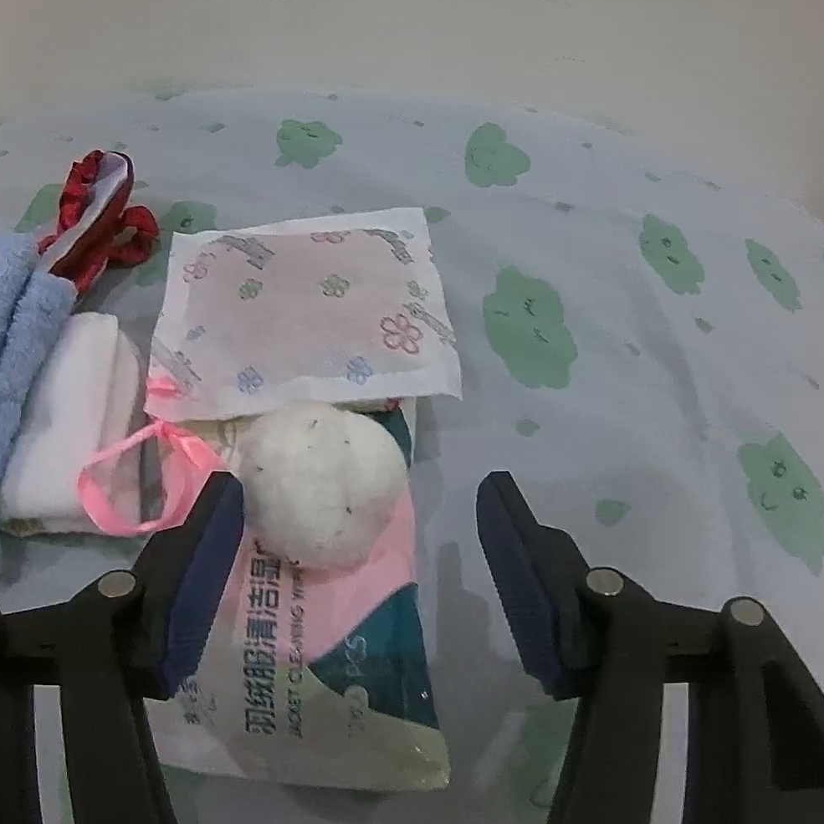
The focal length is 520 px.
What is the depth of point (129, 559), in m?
0.152
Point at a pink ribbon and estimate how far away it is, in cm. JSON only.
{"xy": [194, 459], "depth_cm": 14.6}
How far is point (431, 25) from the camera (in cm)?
32.3
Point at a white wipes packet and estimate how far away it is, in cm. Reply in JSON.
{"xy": [324, 308], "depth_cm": 16.0}
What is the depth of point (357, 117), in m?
0.349
